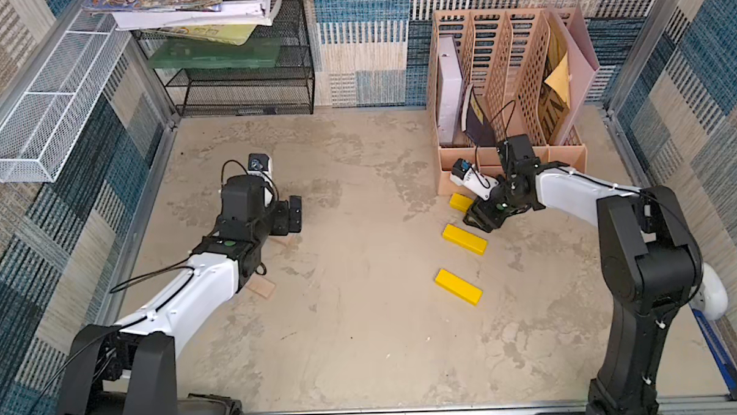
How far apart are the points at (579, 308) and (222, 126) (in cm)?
93.2
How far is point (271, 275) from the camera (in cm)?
94.0
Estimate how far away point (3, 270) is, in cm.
71.4
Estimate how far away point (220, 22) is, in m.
0.85
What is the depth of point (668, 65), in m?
1.04
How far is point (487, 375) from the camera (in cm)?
82.0
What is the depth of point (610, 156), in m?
1.14
